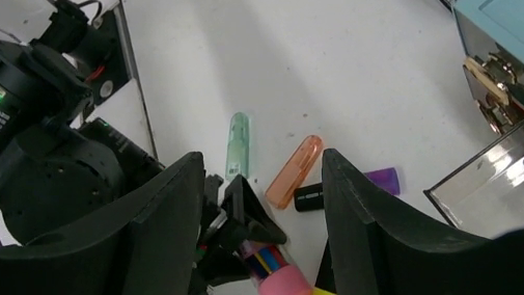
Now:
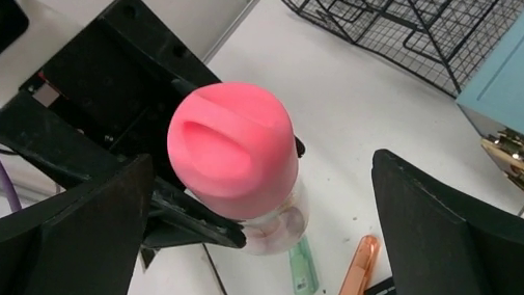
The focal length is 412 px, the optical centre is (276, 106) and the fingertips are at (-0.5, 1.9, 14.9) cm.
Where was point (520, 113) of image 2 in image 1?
out of view
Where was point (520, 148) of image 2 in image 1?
[508, 77]
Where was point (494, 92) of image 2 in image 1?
[500, 5]
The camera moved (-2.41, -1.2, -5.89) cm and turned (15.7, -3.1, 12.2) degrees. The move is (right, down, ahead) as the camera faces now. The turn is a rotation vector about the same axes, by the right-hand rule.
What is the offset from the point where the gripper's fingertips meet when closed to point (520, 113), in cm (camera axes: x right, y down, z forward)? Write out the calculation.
Match in image 1: out of view, so can't triangulate
Depth by eye ≈ 28.8 cm
Right of the camera = (x - centre x) × depth / focal length = (520 - 276) × 28.8 / 412 = 17.1 cm
Down from the camera = (y - centre y) × depth / focal length = (113 - 106) × 28.8 / 412 = 0.5 cm
From the fingertips = (right, down, depth) - fingertips = (17.1, 0.5, 28.8) - (-0.5, 1.9, 14.9) = (17.6, -1.4, 13.9) cm
Between the fingers? no
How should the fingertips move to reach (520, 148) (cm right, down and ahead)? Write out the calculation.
Match in image 1: (508, 77)
Lens distortion: small
Without the rotation = (508, 77) rotated by (-15.7, 3.1, -12.2) degrees = (539, 138)
Shift in x = 539 - 520 = 19 px
Pixels from centre = 539 - 276 = 263 px
Depth = (focal length × move right - pixels from centre × move ahead) / shift = (412 × (-2.41) - 263 × (-5.89)) / 19 = (-992.92 - (-1549.07)) / 19 = 556.15 / 19 = 29.3 cm
Right of the camera = (x - centre x) × depth / focal length = (520 - 276) × 29.3 / 412 = 17.4 cm
Down from the camera = (y - centre y) × depth / focal length = (148 - 106) × 29.3 / 412 = 3.0 cm
From the fingertips = (right, down, depth) - fingertips = (17.4, 3.0, 29.3) - (-0.5, 1.9, 14.9) = (17.9, 1.1, 14.4) cm
Between the fingers? no
